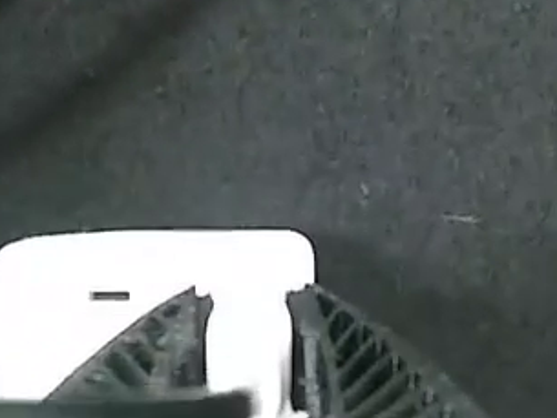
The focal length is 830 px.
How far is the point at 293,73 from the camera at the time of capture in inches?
5.40

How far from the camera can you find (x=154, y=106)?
14.0 cm

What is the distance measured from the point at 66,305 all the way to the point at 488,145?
7.1 centimetres

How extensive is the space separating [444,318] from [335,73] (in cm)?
4.4

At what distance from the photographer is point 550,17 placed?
133 mm

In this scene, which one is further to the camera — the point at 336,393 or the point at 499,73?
the point at 499,73

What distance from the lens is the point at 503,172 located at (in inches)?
5.30

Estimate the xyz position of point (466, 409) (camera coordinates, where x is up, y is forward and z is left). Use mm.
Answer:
(-24, 99, -23)

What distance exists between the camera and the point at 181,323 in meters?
0.117

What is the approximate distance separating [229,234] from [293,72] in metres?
0.030

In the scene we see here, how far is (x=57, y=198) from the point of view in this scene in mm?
142

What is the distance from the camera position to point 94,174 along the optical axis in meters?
0.141

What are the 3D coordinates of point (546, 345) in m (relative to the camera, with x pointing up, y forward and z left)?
(-0.023, 0.135, -0.044)

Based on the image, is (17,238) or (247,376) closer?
(247,376)

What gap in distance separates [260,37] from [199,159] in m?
0.023

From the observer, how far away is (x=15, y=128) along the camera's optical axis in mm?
142
